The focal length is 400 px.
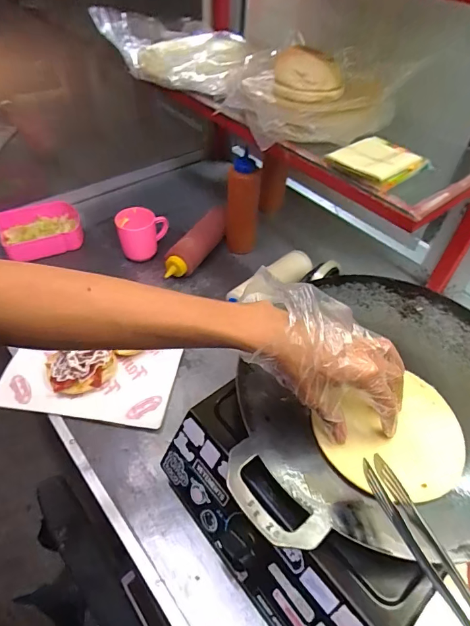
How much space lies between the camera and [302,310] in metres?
0.330

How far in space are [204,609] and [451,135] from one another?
715 mm

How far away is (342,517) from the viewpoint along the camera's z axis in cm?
35.5

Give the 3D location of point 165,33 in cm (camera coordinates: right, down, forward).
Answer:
(-14.3, -57.5, 82.0)

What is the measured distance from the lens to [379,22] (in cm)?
63.9

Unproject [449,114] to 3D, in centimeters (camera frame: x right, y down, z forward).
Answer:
(31.7, -29.2, 58.8)

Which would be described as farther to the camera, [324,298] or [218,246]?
[218,246]

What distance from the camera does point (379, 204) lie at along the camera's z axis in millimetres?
497

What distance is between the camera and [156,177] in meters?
1.009

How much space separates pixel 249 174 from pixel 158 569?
60.8 centimetres

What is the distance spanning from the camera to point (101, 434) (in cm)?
55.2

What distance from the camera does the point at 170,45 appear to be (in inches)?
30.87

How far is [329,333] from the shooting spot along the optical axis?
344 mm

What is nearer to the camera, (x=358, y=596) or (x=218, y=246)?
(x=358, y=596)

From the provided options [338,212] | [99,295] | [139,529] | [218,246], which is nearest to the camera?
[99,295]

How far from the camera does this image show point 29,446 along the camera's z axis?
151.2 centimetres

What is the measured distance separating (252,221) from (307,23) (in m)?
0.414

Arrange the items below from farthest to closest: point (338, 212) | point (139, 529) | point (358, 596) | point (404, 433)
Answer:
point (338, 212) → point (139, 529) → point (404, 433) → point (358, 596)

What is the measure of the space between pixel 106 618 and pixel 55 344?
83.5 centimetres

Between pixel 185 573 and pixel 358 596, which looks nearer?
pixel 358 596

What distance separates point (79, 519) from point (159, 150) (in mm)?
1304

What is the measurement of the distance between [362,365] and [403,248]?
54.3 cm

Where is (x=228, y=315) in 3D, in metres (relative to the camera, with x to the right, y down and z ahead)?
(-0.006, 0.002, 0.333)
